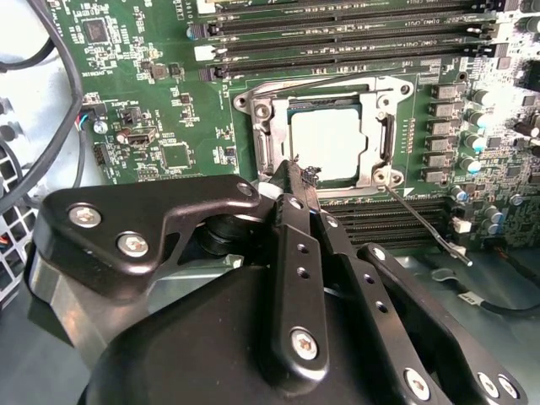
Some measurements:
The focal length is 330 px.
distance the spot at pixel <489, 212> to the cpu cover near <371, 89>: 12.0 centimetres
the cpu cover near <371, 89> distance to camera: 18.8 centimetres
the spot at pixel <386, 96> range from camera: 18.7 centimetres
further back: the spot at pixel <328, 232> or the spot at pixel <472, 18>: the spot at pixel <472, 18>
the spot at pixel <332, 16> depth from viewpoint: 17.1 centimetres
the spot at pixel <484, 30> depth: 16.4 centimetres
